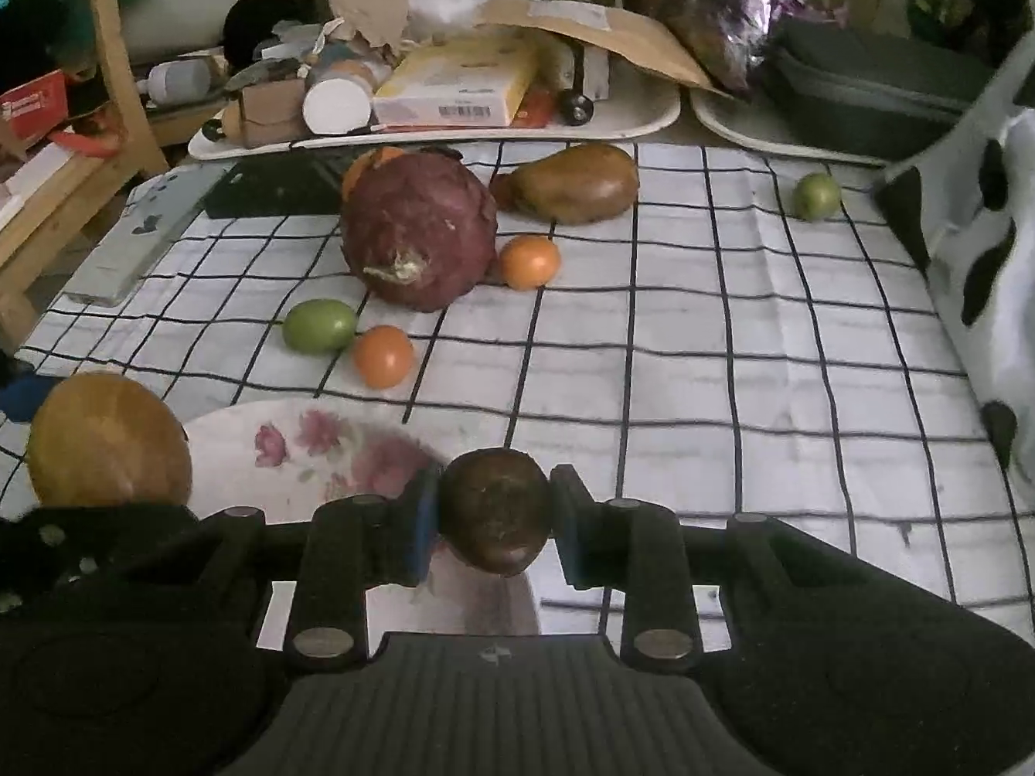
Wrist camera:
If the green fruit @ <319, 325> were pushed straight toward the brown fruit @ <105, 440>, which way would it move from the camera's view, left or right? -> left
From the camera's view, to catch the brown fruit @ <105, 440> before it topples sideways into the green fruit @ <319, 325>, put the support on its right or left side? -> right
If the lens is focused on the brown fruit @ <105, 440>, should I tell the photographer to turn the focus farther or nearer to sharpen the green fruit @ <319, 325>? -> farther
